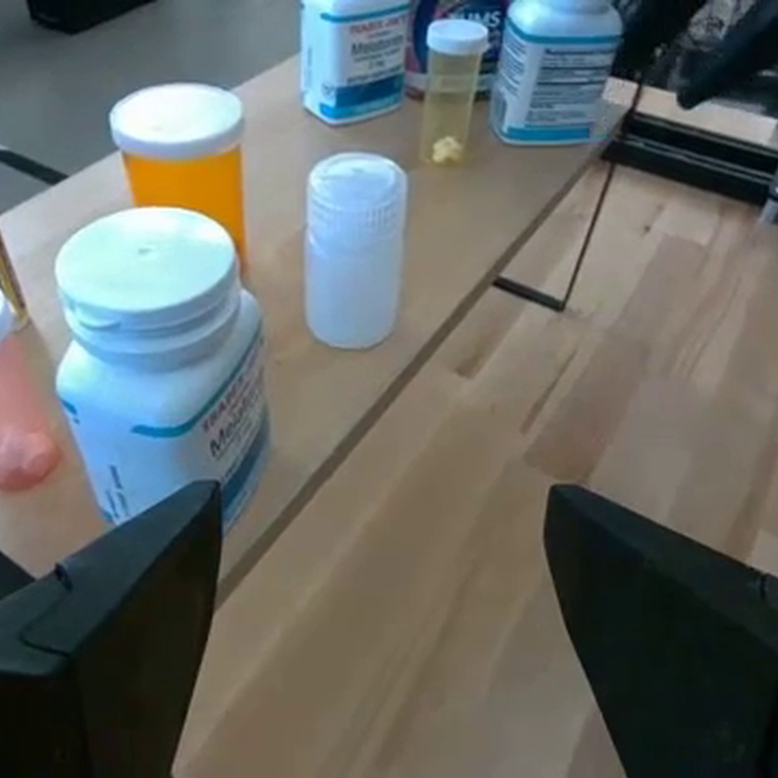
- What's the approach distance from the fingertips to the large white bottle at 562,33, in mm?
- 267 mm
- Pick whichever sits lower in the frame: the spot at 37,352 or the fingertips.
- The fingertips
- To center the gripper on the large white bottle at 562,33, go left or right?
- Right
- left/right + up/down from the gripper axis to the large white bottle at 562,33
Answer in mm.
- 95 mm to the right and 103 mm up
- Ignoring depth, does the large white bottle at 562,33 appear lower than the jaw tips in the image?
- No
